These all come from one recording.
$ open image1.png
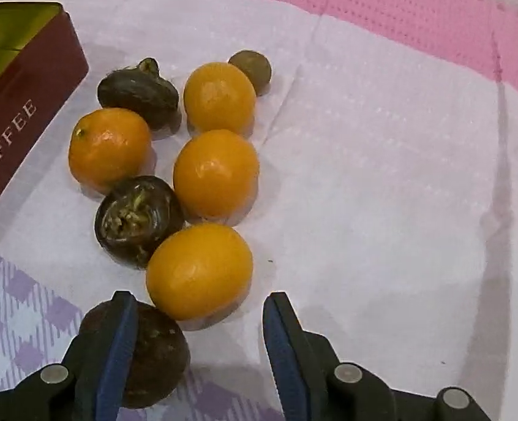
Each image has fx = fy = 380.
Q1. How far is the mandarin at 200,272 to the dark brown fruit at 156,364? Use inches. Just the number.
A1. 1.4

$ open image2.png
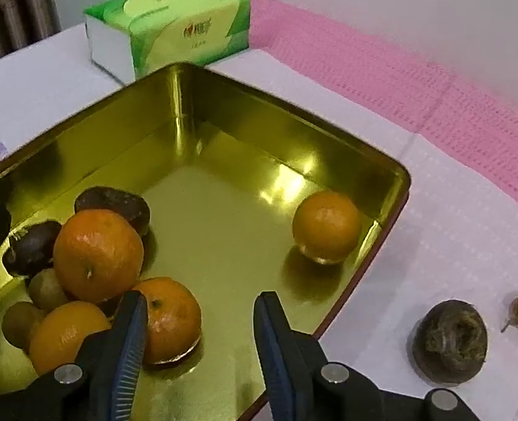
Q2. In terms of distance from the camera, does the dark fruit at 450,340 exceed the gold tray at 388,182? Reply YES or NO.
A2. NO.

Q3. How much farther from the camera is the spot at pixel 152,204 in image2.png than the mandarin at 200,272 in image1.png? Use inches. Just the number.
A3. 3.7

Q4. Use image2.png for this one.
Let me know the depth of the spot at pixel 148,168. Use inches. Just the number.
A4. 9.5

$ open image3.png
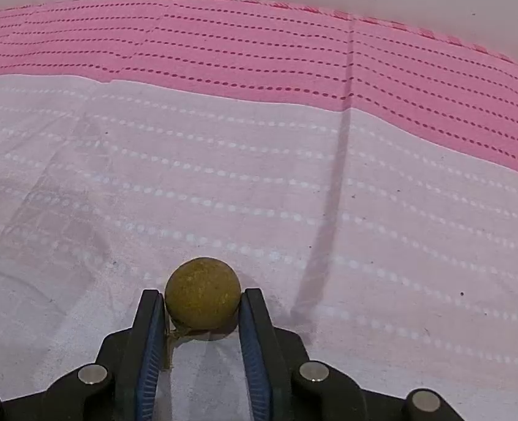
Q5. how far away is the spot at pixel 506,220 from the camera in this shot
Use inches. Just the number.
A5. 6.3

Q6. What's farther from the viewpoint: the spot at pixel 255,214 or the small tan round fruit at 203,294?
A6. spot at pixel 255,214

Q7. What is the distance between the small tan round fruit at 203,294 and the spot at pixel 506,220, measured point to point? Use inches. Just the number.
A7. 6.0

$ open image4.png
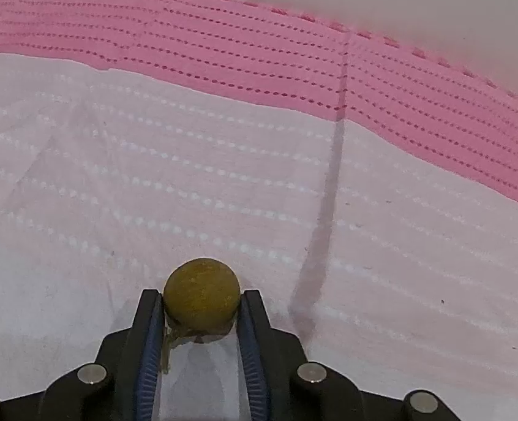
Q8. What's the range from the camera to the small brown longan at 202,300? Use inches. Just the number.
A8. 4.4

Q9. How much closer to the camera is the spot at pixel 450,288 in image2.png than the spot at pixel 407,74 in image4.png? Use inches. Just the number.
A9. 2.5

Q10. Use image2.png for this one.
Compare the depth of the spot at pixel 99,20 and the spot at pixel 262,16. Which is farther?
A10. spot at pixel 262,16

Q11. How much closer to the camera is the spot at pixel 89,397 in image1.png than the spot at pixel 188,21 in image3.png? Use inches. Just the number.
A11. 7.8

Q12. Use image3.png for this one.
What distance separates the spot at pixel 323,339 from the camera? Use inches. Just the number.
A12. 4.6

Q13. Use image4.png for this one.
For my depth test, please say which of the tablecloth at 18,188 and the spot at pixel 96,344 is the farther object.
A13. tablecloth at 18,188

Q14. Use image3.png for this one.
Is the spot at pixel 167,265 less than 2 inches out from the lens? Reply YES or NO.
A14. NO.

